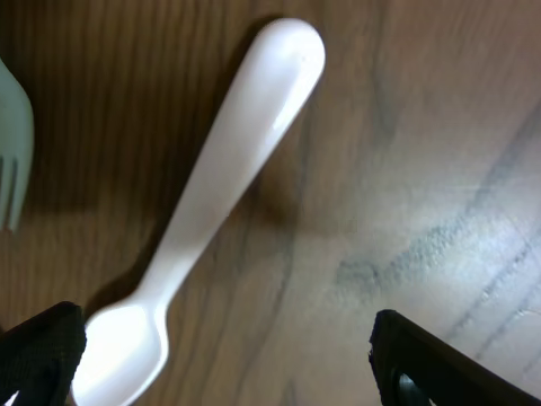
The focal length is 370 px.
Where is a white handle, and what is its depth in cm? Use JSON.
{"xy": [282, 65], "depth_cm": 11.0}
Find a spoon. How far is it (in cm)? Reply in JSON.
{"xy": [124, 356], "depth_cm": 14.7}
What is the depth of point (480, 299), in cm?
12.8
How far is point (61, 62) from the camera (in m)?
0.119
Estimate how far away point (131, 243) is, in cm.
13.5
